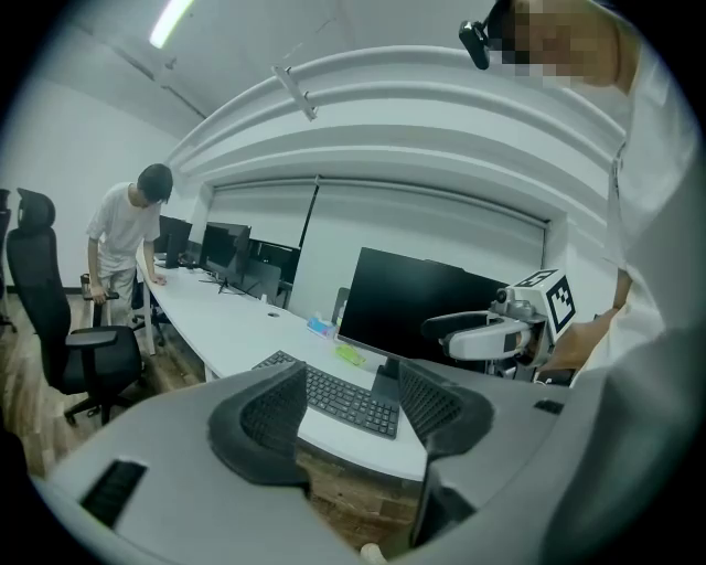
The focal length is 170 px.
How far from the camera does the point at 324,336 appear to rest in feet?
2.515

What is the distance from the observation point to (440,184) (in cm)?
93.5

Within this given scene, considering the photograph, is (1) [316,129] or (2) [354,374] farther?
(1) [316,129]

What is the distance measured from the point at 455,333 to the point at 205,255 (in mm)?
1611

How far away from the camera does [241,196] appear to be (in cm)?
156.3

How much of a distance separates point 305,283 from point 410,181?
1062mm

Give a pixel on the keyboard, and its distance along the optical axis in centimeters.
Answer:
(331, 397), 38.5 centimeters

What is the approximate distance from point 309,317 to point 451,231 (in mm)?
1164

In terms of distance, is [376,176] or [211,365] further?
[376,176]

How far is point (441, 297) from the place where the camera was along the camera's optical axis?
46.9 cm

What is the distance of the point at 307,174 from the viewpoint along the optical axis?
4.042ft

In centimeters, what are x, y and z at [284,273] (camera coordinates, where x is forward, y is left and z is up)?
(132.3, 57.8, 7.0)

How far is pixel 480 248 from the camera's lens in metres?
0.900

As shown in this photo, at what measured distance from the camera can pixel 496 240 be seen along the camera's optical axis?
0.866 meters

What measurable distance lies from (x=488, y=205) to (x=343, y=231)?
3.332ft

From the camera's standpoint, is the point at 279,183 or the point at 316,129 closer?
the point at 316,129

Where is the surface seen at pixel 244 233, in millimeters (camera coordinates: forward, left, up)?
(910, 682, 301)

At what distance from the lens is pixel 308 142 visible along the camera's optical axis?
105.6 centimetres
